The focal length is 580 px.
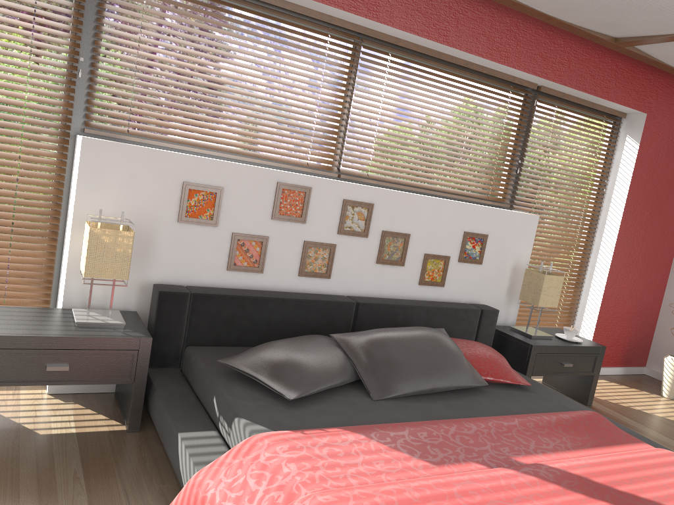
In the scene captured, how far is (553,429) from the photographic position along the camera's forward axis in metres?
2.45

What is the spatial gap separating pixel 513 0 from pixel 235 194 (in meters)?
1.90

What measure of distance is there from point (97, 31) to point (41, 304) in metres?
1.36

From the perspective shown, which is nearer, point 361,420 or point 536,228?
point 361,420

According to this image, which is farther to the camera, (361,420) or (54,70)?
(54,70)

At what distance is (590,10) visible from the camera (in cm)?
313

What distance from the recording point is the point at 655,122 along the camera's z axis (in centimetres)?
452

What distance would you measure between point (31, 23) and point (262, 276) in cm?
162

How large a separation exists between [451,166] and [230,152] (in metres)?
1.53

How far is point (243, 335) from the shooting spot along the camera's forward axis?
293cm

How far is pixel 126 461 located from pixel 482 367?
1.75 m

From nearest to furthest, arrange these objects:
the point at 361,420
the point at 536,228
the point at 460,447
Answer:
the point at 460,447
the point at 361,420
the point at 536,228

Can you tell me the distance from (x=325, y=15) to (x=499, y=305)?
2.18m

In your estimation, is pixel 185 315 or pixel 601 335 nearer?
pixel 185 315

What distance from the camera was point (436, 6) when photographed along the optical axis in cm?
340

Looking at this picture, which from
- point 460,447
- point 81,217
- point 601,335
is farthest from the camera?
point 601,335

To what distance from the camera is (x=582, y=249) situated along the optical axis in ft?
15.4

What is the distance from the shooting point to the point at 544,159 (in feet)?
14.4

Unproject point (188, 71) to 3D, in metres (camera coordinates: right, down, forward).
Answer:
(-0.77, -0.94, 3.01)

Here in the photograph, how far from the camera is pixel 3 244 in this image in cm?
277

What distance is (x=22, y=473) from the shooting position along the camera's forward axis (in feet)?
6.79

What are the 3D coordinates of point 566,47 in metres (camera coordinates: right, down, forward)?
(1.55, -1.38, 3.94)

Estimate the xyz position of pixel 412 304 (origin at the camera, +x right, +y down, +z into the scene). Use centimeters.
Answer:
(44, 30, 342)
